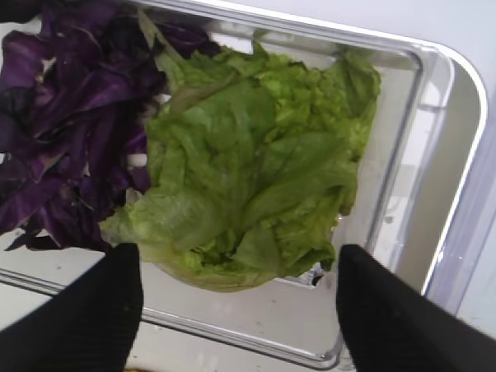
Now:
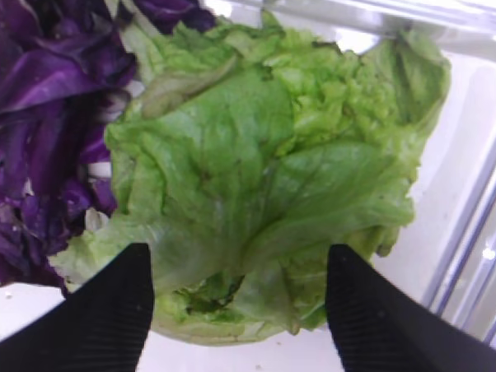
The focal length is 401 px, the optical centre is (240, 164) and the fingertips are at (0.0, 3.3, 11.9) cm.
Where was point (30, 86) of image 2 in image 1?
[94, 93]
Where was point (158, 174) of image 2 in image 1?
[182, 152]
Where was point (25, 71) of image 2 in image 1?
[91, 83]
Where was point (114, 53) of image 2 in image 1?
[151, 72]
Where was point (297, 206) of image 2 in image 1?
[280, 179]
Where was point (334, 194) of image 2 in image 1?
[305, 168]
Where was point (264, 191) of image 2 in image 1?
[256, 167]
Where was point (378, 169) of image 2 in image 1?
[334, 146]
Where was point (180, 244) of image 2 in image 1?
[196, 208]
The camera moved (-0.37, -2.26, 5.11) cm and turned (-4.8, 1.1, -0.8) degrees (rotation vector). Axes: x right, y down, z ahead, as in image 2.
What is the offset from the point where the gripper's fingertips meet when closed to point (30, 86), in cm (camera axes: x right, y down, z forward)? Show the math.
Match in image 1: (94, 93)
Lens distortion: small
With the camera's turn undone = (94, 93) rotated by (4.8, -1.1, 0.8) degrees = (84, 55)
Parallax in x = 84 − 30 = 54 px
Pixels from centre = 84 − 240 = -156 px
Depth = (focal length × move right − pixels from centre × move ahead) / parallax = (401 × (-0.37) − (-156) × 5.11) / 54 = (-148.37 − (-797.16)) / 54 = 648.79 / 54 = 12.0 cm
Right of the camera = (x − centre x) × depth / focal length = (30 − 240) × 12.0 / 401 = -6.3 cm
Down from the camera = (y − centre y) × depth / focal length = (86 − 164) × 12.0 / 401 = -2.3 cm
From the fingertips = (right, down, depth) − fingertips = (-6.3, -2.3, 12.0) − (0.0, 3.3, 11.9) = (-6.3, -5.6, 0.1) cm
Is that point where the fingertips would close? no
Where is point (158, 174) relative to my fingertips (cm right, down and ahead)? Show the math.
Match in image 1: (182, 152)
Lens distortion: small
With the camera's turn undone = (182, 152) rotated by (4.8, -1.1, 0.8) degrees = (174, 117)
Parallax in y = 117 − 174 = -57 px
Pixels from centre = 117 − 164 = -47 px
Depth = (focal length × move down − pixels from centre × move ahead) / parallax = (401 × (-2.26) − (-47) × 5.11) / (-57) = (-906.26 − (-240.17)) / (-57) = -666.09 / (-57) = 11.7 cm
Right of the camera = (x − centre x) × depth / focal length = (158 − 240) × 11.7 / 401 = -2.4 cm
Down from the camera = (y − centre y) × depth / focal length = (174 − 164) × 11.7 / 401 = 0.3 cm
From the fingertips = (right, down, depth) − fingertips = (-2.4, 0.3, 11.7) − (0.0, 3.3, 11.9) = (-2.4, -3.0, -0.2) cm
Is that point where the fingertips would close? no
